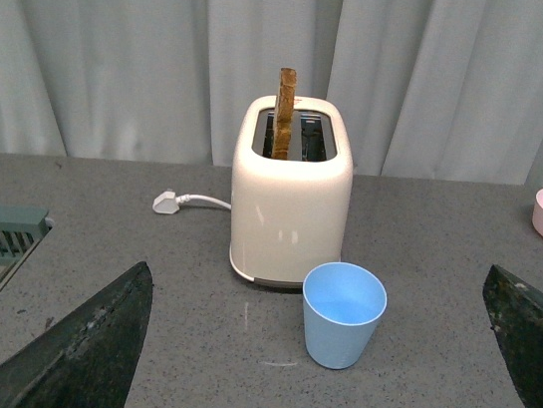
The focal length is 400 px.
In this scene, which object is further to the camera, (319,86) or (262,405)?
(319,86)

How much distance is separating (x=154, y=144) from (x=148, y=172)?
0.057 m

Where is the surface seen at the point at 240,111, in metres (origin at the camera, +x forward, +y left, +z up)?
(0.673, 0.052, 0.156)

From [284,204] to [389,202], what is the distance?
0.304 meters

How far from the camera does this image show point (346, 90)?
0.636 meters

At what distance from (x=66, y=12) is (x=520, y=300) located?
0.711 metres

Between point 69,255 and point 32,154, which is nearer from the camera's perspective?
point 69,255

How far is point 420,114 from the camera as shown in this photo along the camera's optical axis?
0.643 metres

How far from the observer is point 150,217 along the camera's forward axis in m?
0.586

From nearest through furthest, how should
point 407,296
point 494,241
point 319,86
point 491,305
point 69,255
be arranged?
point 491,305
point 407,296
point 69,255
point 494,241
point 319,86

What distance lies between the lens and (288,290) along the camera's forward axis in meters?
0.477

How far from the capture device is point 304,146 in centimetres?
51.3

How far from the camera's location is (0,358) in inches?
15.28

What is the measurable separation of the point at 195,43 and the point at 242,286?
15.43 inches

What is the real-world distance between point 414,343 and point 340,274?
4.52 inches

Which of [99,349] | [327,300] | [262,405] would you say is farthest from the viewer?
[327,300]

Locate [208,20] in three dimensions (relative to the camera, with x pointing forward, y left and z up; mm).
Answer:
(596, 94, 275)

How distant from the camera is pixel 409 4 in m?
0.573

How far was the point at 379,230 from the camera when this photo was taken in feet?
1.909

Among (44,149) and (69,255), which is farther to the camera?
(44,149)

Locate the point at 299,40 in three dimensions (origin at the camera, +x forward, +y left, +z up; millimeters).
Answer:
(605, -43, 249)

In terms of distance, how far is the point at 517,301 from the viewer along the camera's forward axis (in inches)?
3.37

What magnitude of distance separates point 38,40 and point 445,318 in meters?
0.714
